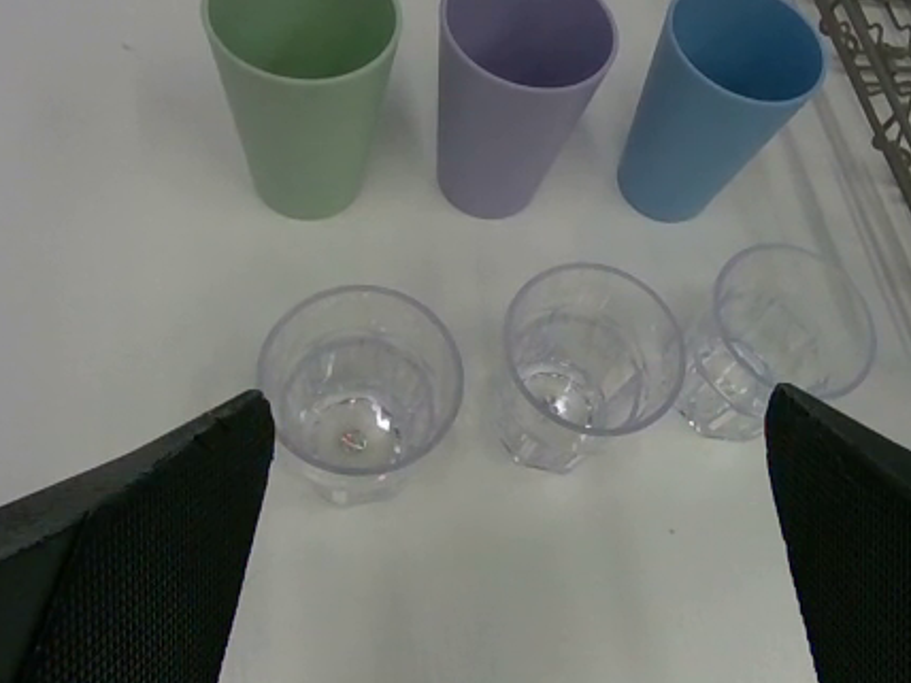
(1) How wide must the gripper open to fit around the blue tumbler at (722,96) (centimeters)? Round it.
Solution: ~8 cm
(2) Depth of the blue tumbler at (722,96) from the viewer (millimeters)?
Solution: ~403 mm
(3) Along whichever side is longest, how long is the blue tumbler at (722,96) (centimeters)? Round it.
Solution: ~14 cm
